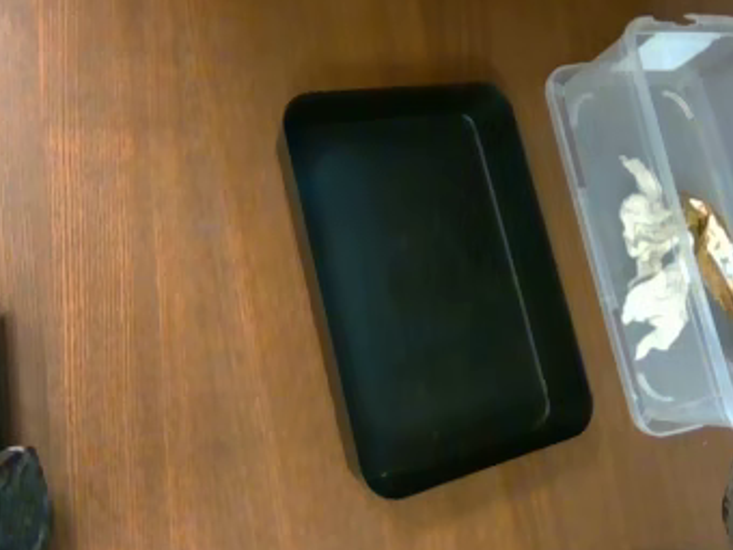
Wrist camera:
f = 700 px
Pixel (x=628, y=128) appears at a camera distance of 23 inches.
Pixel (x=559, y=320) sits 21 inches from the camera.
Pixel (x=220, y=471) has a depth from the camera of 18 inches.
